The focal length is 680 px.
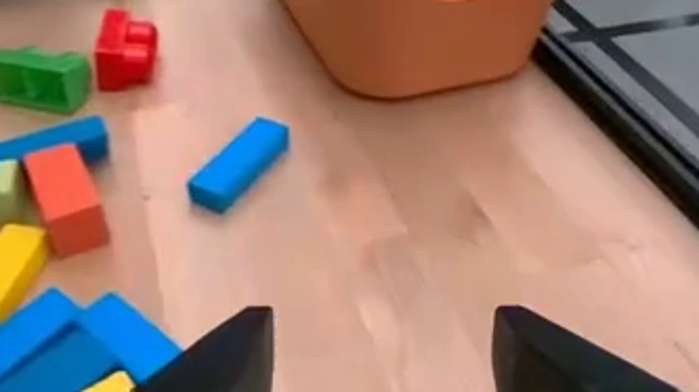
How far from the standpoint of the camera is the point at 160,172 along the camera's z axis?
0.42 metres

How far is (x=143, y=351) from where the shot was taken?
30.4 cm

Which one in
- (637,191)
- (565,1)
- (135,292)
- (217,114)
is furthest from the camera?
(565,1)

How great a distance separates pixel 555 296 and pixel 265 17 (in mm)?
338

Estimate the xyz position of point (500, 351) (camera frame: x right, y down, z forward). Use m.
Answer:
(0.023, 0.023, 0.103)

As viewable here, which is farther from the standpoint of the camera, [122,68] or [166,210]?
[122,68]

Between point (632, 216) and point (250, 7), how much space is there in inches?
13.71

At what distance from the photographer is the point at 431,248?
1.241ft

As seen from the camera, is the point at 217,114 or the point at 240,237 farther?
the point at 217,114

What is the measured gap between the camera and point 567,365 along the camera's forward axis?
0.08 m

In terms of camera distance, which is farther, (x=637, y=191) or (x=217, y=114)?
(x=217, y=114)

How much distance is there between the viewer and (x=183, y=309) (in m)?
0.34

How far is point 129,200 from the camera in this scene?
39.9 centimetres

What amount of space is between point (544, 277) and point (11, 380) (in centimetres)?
26.6

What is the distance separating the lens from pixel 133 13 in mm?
566

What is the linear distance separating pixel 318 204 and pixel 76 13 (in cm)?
30.9

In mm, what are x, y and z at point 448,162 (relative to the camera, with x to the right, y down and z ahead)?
(61, -21, 432)

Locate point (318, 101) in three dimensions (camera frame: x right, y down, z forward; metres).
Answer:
(-0.022, -0.065, 0.477)

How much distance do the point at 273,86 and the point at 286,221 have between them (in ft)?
0.45

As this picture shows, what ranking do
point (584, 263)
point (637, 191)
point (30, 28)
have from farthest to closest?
point (30, 28), point (637, 191), point (584, 263)

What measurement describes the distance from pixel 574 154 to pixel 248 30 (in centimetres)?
27.0

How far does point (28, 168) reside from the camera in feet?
1.22

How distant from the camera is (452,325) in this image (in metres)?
0.34
